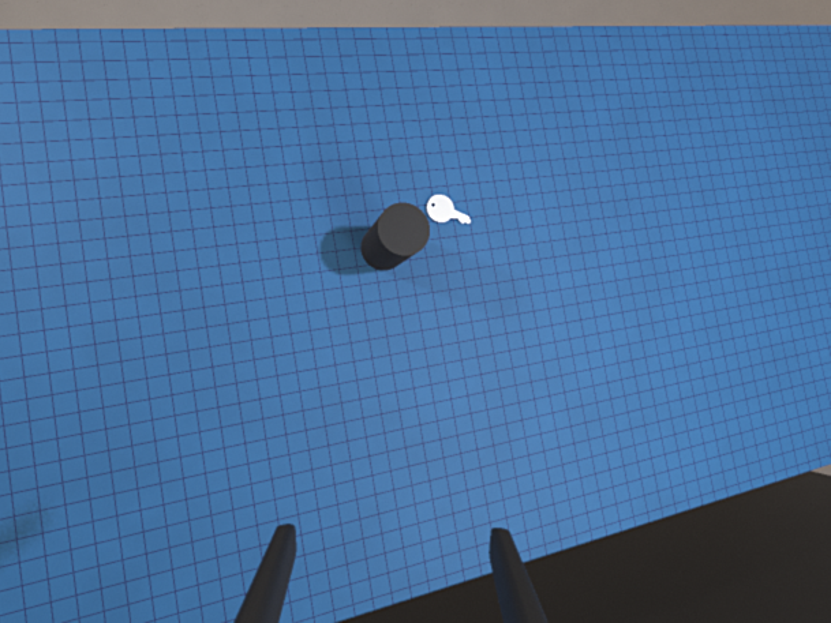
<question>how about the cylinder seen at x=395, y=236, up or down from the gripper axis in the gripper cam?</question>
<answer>I'd say up.</answer>
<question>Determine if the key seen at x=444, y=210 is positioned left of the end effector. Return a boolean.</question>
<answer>False</answer>
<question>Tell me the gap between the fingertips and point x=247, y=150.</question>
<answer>Close to 0.372 m.</answer>
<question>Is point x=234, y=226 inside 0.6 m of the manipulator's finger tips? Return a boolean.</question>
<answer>True</answer>
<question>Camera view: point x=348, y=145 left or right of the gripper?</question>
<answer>That's left.</answer>
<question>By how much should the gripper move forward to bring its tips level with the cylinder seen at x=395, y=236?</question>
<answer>Close to 0.266 m.</answer>
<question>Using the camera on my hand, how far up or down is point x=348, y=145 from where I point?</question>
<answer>Nudge it 0.088 m up.</answer>
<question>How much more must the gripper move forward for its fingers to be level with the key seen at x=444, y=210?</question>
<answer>Something like 0.360 m.</answer>
